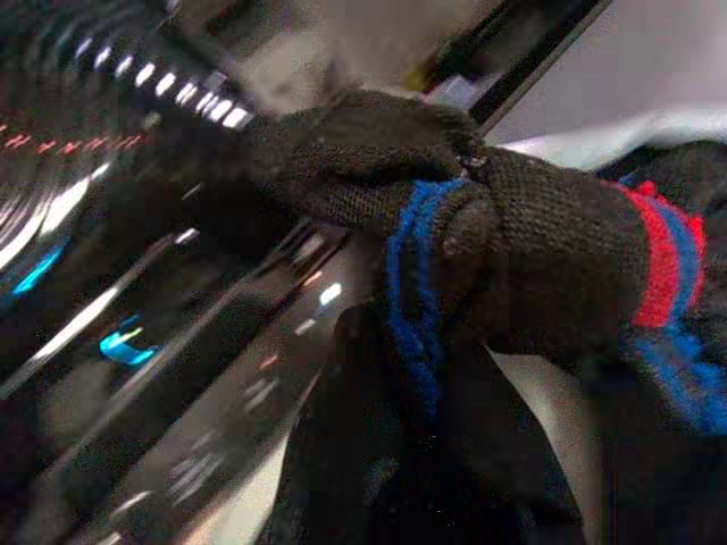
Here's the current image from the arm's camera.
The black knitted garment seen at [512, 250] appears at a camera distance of 0.067 meters.
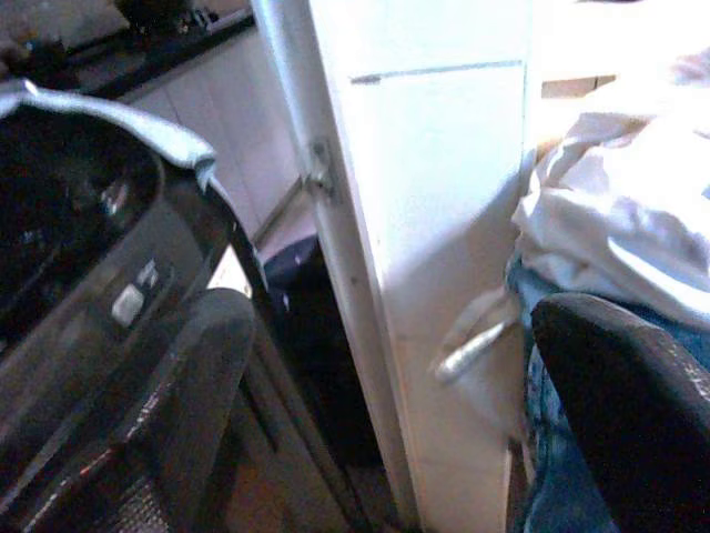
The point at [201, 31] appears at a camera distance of 1.036 meters.
